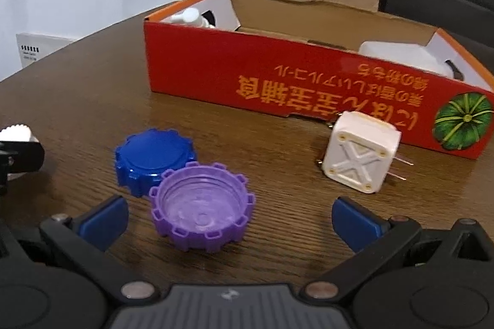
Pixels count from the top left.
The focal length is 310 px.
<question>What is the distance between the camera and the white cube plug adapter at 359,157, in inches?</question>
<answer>7.2 inches.</answer>
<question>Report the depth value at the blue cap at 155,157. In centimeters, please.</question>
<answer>18.6 centimeters.</answer>
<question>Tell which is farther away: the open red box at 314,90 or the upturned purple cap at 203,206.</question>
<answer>The open red box.</answer>
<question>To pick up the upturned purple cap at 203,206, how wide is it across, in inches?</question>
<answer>2.0 inches.</answer>
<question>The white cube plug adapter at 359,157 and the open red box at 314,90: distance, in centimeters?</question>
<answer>7.4 centimeters.</answer>
